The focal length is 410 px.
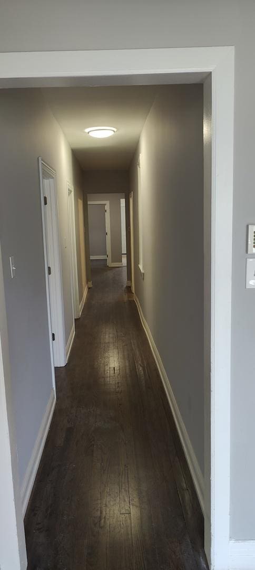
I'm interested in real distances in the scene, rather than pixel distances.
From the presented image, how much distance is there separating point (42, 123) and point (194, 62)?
209cm

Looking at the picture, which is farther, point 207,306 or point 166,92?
point 166,92

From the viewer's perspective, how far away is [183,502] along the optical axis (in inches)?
83.0

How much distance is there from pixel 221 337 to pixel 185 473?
3.80ft

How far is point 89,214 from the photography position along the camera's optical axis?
46.0 ft

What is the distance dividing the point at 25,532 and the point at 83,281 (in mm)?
5892

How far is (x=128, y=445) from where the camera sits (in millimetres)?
2654

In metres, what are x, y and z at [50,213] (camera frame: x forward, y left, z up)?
(3.84, 0.72, 0.67)

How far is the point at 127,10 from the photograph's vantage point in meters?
1.42

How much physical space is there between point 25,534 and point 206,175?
181 centimetres

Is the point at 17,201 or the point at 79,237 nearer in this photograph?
the point at 17,201

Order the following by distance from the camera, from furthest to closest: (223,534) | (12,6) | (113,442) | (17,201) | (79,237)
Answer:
(79,237) → (113,442) → (17,201) → (223,534) → (12,6)

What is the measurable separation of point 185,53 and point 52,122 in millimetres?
2681

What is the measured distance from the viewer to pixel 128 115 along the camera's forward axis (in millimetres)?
4148

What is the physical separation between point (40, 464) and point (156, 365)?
177 cm

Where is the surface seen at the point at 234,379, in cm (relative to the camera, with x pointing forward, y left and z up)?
(161, -42, -37)

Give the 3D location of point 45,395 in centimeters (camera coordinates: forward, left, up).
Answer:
(291, 58, -78)

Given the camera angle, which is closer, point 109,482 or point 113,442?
point 109,482

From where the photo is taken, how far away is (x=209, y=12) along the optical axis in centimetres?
143

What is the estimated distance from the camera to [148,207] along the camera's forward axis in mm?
4352

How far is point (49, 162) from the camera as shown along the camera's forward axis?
3.59m

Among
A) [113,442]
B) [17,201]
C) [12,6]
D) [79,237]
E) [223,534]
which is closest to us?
[12,6]

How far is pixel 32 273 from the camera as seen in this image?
256 centimetres
